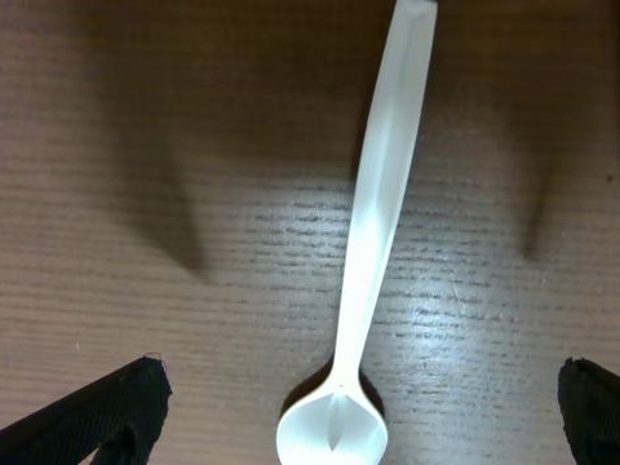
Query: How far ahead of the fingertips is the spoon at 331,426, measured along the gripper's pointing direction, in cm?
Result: 2.4
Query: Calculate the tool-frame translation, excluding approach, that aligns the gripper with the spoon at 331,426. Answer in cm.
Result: left 0.8 and down 4.5
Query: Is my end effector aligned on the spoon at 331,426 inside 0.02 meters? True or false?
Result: false
